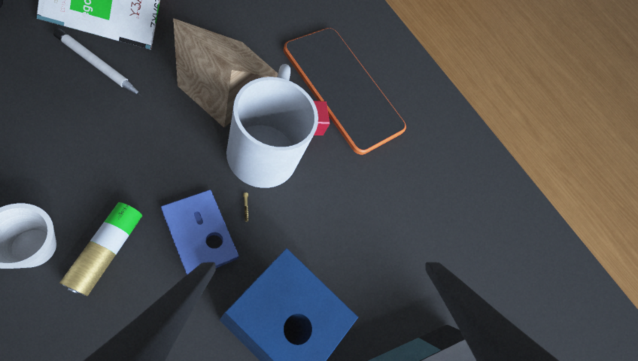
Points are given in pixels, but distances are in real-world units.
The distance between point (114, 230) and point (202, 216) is 6.7 centimetres.
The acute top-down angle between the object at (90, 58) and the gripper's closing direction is 34 degrees.
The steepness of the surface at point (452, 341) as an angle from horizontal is 68 degrees.
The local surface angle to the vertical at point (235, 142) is 0 degrees.
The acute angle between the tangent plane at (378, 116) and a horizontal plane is 0 degrees.
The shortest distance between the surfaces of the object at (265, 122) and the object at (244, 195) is 1.0 centimetres.
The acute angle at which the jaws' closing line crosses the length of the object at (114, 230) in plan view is 67 degrees.
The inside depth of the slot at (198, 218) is 0.5 centimetres.
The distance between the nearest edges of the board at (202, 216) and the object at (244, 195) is 1.8 centimetres.
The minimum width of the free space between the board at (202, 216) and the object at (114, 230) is 1.6 centimetres.
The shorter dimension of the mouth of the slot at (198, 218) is 0.5 centimetres.
